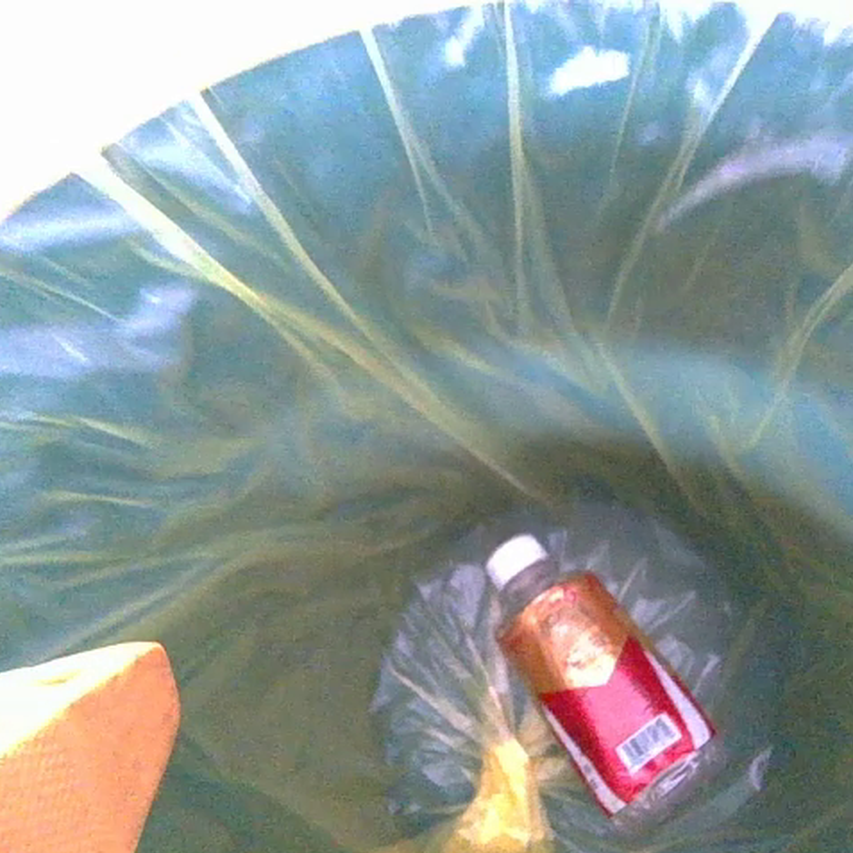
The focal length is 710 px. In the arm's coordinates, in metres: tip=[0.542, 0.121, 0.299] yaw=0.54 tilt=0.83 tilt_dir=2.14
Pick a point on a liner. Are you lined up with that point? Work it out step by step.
Liner: at (310, 412)
Spot straight below the gripper: (546, 687)
Error right in the picture: about -0.060 m
Error up in the picture: about 0.069 m
Picture right, in the arm's axes = (cos(yaw), sin(yaw)) = (cos(0.54), sin(0.54)) = (0.858, 0.514)
Picture up, in the arm's axes = (-sin(yaw), cos(yaw)) = (-0.514, 0.858)
Move = error right * picture right + error up * picture up = -0.060 * (0.858, 0.514) + 0.069 * (-0.514, 0.858) = (-0.087, 0.028) m
Target = tip + move = (0.542, 0.121) + (-0.087, 0.028) = (0.455, 0.149) m
Length of the move = sqrt((-0.087)^2 + 0.028^2) = 0.091 m
Lined up (within 0.02 m)? 0.091 >= 0.02, so no
